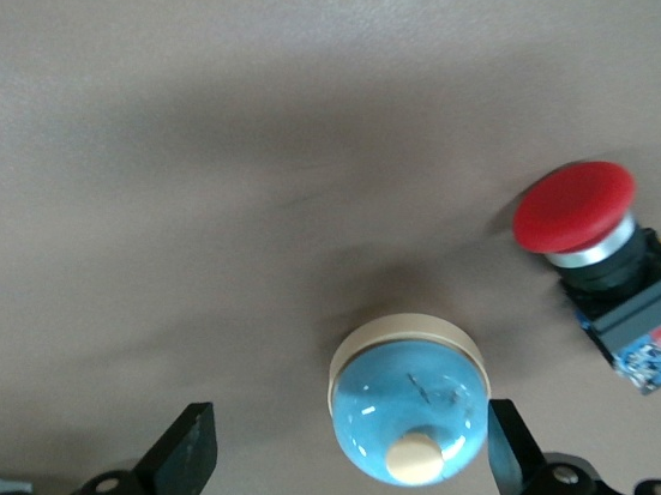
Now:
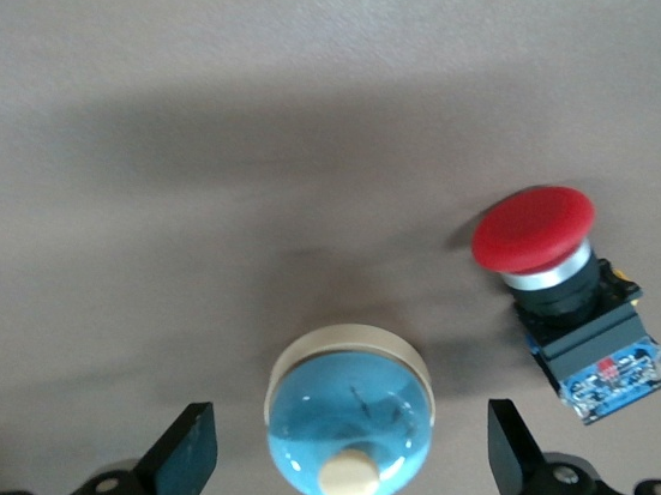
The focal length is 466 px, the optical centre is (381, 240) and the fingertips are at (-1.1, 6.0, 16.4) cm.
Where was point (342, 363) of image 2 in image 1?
[397, 353]
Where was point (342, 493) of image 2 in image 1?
[409, 474]
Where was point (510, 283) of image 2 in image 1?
[555, 262]
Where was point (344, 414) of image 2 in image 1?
[403, 400]
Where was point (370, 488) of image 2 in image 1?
[435, 468]
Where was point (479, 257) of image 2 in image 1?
[521, 239]
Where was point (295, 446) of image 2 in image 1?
[360, 432]
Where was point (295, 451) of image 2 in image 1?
[361, 437]
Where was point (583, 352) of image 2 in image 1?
[635, 324]
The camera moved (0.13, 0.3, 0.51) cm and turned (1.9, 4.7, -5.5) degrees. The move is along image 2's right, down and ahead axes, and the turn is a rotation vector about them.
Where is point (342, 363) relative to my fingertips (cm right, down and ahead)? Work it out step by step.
Same point in image 1: (397, 353)
Lens distortion: small
With the camera's turn undone = (397, 353) rotated by (-1.9, -4.7, 5.5) degrees = (347, 369)
Shift in y = 369 − 363 = 6 px, too small to triangulate
Estimated depth ≈ 15.9 cm
Right of the camera = (x − centre x) × depth ÷ focal length = (342 − 381) × 15.9 ÷ 466 = -1.3 cm
Down from the camera = (y − centre y) × depth ÷ focal length = (363 − 240) × 15.9 ÷ 466 = 4.2 cm
From the fingertips = (right, down, depth) − fingertips = (-1.3, 4.2, 15.9) − (-1.1, 6.0, 16.4) = (-0.2, -1.8, -0.5) cm
Between the fingers? maybe
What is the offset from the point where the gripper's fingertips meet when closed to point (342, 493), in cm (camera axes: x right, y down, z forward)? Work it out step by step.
Same point in image 1: (409, 474)
Lens distortion: small
With the camera's turn undone = (409, 474) rotated by (-1.9, -4.7, 5.5) degrees = (347, 494)
Shift in x = 347 − 342 = 5 px, too small to triangulate
Estimated depth ≈ 14.9 cm
Right of the camera = (x − centre x) × depth ÷ focal length = (342 − 381) × 14.9 ÷ 466 = -1.2 cm
Down from the camera = (y − centre y) × depth ÷ focal length = (493 − 240) × 14.9 ÷ 466 = 8.1 cm
From the fingertips = (right, down, depth) − fingertips = (-1.2, 8.1, 14.9) − (-1.1, 6.0, 16.4) = (-0.1, 2.1, -1.5) cm
Between the fingers? no
